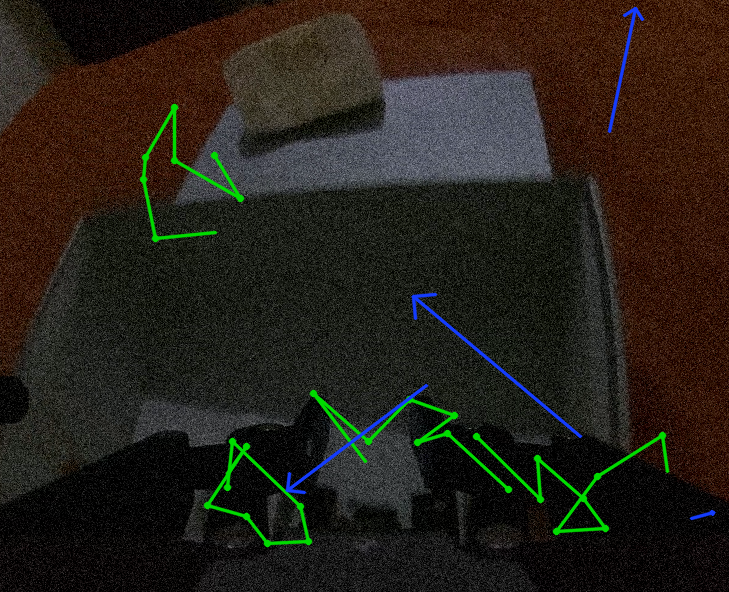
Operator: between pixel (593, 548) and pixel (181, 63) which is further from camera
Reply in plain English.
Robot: Pixel (181, 63) is the farther one.
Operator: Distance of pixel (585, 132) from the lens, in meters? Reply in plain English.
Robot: It's roughly 0.382 m from the lens.
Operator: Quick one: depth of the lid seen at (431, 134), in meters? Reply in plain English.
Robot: 0.386 m.
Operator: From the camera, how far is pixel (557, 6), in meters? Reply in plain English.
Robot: Looks like 0.520 m.
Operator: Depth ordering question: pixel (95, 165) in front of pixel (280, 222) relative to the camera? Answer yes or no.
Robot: No
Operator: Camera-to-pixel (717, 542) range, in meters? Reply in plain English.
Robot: It's about 0.044 m away.
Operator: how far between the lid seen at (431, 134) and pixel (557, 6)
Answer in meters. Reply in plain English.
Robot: approx 0.379 m
